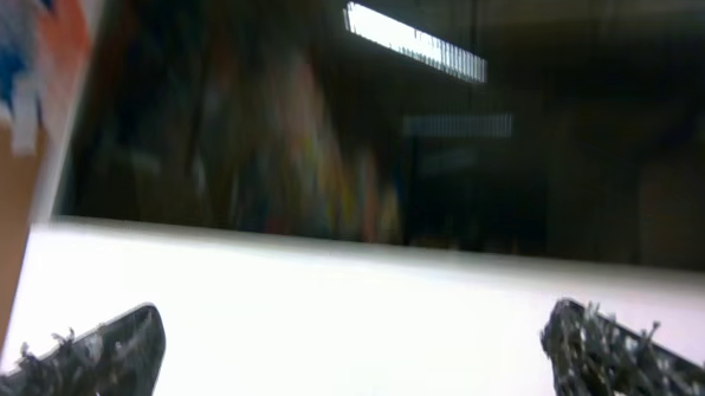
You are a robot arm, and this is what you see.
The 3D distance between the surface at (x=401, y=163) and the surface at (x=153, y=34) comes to 83.1 cm.
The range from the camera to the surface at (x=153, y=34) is 109.1 cm.
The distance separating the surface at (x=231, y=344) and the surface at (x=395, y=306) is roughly 32.9 cm.
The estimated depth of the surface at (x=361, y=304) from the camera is 67.4 cm.
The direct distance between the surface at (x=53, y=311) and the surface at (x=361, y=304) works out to 74.0 cm.
